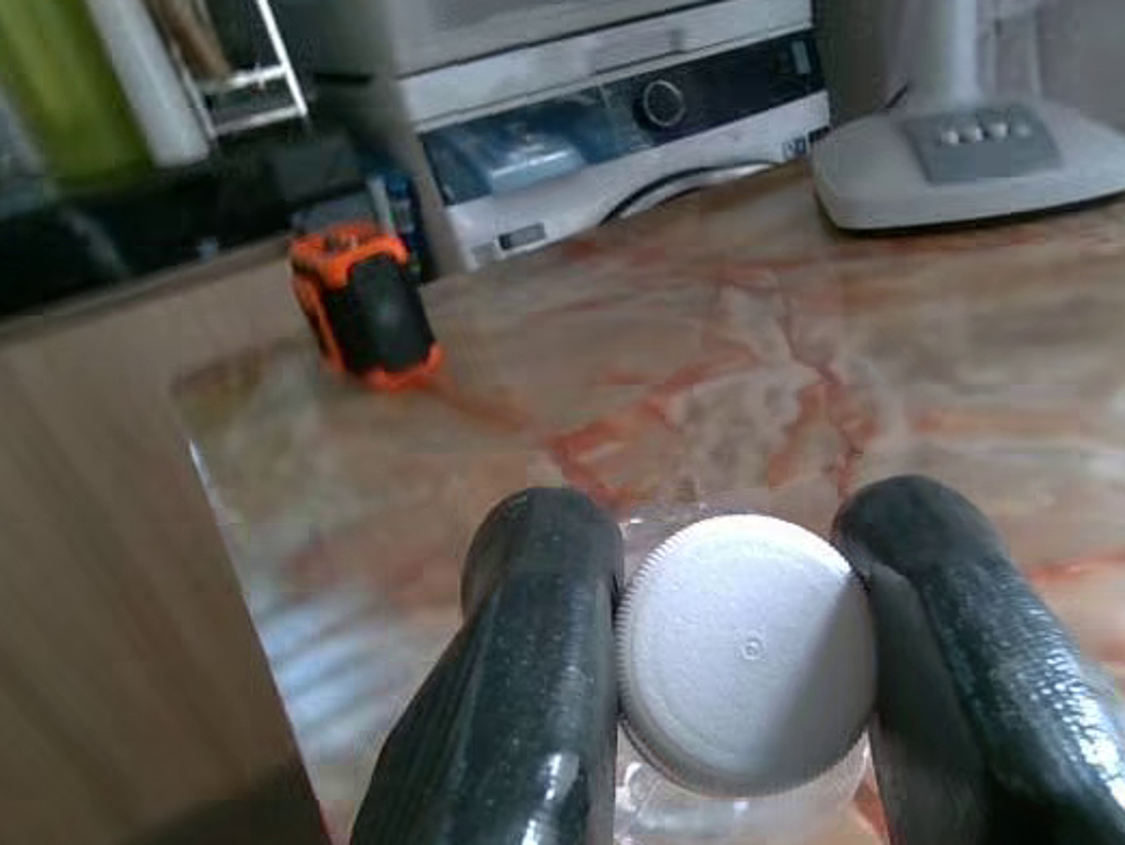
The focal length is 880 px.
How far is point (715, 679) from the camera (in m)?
0.09
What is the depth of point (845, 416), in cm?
45.7
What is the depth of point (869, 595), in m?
0.09
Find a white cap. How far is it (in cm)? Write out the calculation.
Position in the image: (743, 623)
Edge pixels: (736, 515), (756, 793)
Size in pixels = sqrt((756 - 736)**2 + (793 - 515)**2) = 279 px
Real size ~ 2.8 cm
Depth = focal length * real size / size in pixels = 880 * 2.8 / 279 = 8.8 cm
